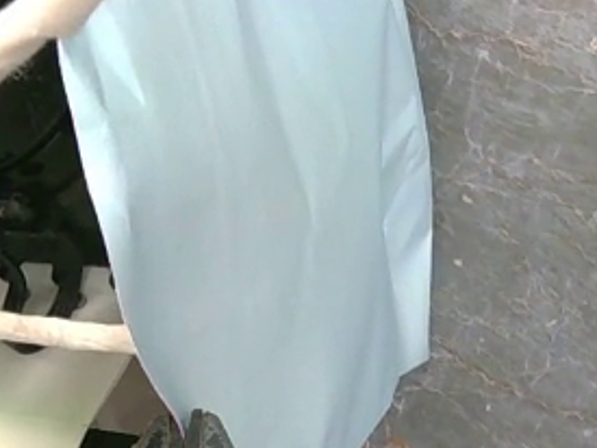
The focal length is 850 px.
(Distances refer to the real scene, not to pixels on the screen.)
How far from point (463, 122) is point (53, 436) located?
0.700 feet

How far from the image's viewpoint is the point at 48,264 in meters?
0.24

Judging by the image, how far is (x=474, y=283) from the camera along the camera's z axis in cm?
36.5

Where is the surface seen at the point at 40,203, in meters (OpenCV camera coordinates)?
(-0.065, -0.005, 0.212)

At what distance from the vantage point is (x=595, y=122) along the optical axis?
0.34m

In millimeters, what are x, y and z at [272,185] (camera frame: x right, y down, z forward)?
(-6, -8, 188)

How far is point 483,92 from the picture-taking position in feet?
1.17

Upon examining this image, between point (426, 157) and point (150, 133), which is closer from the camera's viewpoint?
point (150, 133)

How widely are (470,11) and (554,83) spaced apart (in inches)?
1.72

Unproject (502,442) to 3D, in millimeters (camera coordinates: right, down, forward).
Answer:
(86, 93, 366)

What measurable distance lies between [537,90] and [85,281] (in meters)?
0.20

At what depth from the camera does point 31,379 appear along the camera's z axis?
23.8 cm

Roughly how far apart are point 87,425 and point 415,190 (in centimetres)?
16.5

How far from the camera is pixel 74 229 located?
0.23 m

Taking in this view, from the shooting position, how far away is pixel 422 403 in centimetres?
37.7

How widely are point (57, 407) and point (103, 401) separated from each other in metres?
0.01

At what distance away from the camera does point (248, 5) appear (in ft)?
0.61

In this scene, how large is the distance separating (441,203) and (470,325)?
52 millimetres

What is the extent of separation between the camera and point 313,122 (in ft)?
0.71
